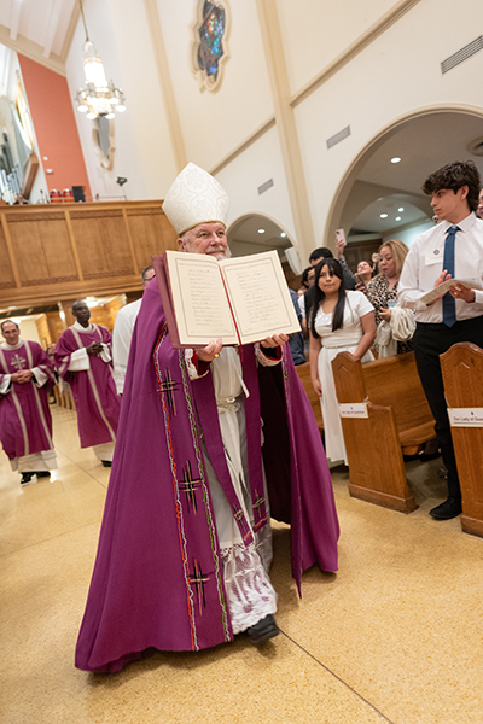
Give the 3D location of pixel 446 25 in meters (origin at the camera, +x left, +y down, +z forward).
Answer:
(-2.22, -3.65, 5.25)

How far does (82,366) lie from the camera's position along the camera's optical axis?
511cm

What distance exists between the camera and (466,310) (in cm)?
229

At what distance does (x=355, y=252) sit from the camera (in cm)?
1645

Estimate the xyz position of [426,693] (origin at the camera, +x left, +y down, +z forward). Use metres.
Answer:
(-0.53, 0.95, 1.38)

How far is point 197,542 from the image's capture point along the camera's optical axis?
5.75 ft

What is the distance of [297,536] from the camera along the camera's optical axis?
78.0 inches

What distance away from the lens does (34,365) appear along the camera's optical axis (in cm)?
523

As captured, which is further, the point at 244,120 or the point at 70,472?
the point at 244,120

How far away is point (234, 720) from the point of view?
4.68 ft

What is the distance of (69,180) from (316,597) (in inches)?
638

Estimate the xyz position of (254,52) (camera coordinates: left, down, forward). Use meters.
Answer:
(-0.22, -5.33, 8.33)

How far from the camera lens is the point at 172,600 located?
1745 millimetres

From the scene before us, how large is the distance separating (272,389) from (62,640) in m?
1.40

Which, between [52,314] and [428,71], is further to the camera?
[52,314]

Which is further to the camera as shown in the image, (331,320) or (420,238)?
(331,320)

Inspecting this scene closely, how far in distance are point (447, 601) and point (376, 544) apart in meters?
0.54

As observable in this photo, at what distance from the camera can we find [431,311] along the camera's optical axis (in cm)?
239

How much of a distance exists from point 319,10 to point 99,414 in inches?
251

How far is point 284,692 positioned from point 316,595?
0.53 m

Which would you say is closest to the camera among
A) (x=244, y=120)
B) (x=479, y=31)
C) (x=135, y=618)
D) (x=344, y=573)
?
(x=135, y=618)

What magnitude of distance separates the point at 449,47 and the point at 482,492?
17.0 ft

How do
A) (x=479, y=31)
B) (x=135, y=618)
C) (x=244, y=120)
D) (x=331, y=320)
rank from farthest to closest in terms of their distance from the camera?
(x=244, y=120), (x=479, y=31), (x=331, y=320), (x=135, y=618)
